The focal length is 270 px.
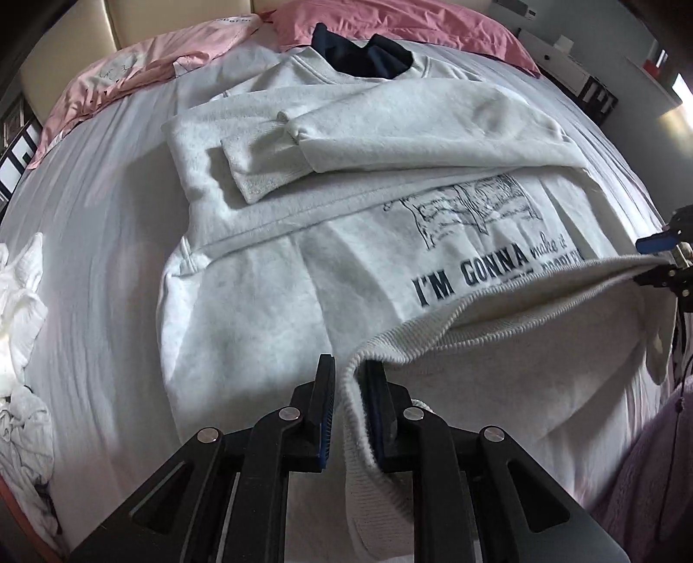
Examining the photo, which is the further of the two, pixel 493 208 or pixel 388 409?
pixel 493 208

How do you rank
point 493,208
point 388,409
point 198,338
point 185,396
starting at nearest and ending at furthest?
point 388,409
point 185,396
point 198,338
point 493,208

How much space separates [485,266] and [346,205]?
0.109 meters

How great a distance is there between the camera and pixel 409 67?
259 millimetres

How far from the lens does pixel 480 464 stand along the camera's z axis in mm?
55

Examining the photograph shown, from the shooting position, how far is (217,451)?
56 millimetres

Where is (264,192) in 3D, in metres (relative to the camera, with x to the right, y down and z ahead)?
(-0.054, -0.063, 0.164)

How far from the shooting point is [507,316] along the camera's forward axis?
132mm

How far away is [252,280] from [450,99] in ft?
0.894

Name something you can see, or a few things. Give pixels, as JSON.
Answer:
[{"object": "bed sheet", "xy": [100, 242]}]

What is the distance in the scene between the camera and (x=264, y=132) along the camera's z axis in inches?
7.21

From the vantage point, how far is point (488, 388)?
5.25 inches

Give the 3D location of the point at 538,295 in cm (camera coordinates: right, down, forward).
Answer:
(11.6, 0.6, 12.6)

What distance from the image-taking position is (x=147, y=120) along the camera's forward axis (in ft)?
0.818

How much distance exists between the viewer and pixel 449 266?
6.62 inches

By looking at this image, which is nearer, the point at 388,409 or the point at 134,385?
the point at 388,409

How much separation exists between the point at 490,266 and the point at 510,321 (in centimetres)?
5.4

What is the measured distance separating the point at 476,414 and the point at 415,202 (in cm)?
15.2
